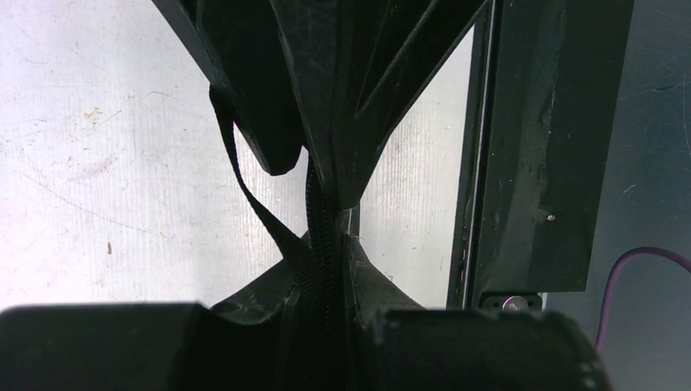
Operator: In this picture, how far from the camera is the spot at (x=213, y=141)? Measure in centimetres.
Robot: The depth is 33.0 centimetres.
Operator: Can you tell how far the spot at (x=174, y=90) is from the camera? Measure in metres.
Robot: Approximately 0.318 metres.
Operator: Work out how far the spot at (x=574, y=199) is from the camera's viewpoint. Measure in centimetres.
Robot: The depth is 37.6 centimetres.
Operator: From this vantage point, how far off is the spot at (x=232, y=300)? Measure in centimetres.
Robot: Somewhere near 8.0 centimetres.
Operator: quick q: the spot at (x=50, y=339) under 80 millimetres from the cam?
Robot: yes
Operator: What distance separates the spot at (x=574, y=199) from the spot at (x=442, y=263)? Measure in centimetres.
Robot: Roughly 15.8 centimetres.
